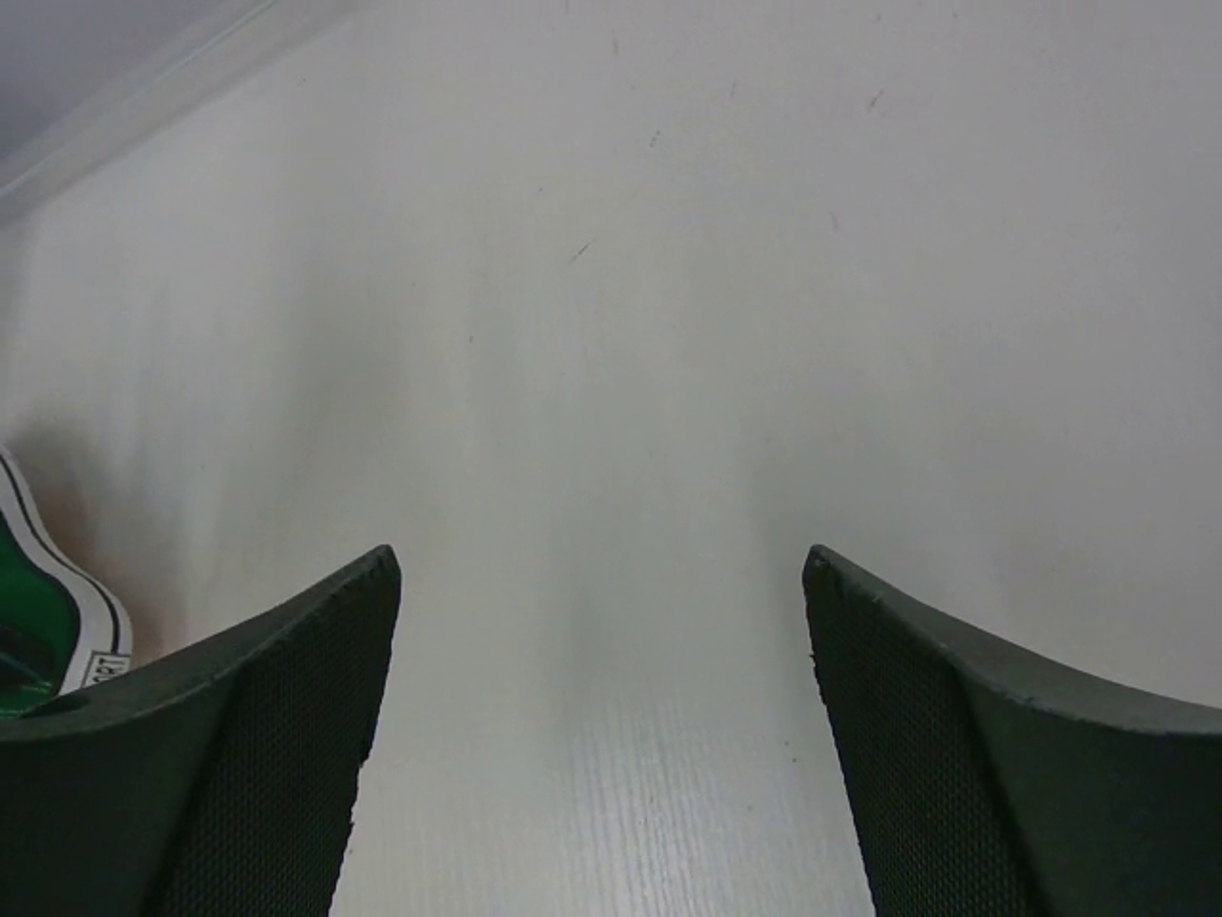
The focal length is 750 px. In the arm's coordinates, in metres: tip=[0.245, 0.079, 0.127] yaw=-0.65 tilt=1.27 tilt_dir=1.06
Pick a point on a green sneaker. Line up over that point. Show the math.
Green sneaker: pixel (52, 606)
Going straight down, the gripper lands at: (743, 640)
Gap right in the picture ≈ -0.265 m
Gap up in the picture ≈ 0.022 m
Picture right, in the arm's axes = (cos(yaw), sin(yaw)) = (cos(-0.65), sin(-0.65)) = (0.796, -0.605)
Picture up, in the arm's axes = (-sin(yaw), cos(yaw)) = (0.605, 0.796)
Move = gap right · picture right + gap up · picture up = -0.265 · (0.796, -0.605) + 0.022 · (0.605, 0.796) = (-0.198, 0.178) m
New position = tip + move = (0.245, 0.079) + (-0.198, 0.178) = (0.047, 0.257) m
Distance to move = √((-0.198)² + 0.178²) = 0.266 m
Lined up to begin with (within 0.02 m)? 0.266 ≥ 0.02, so no
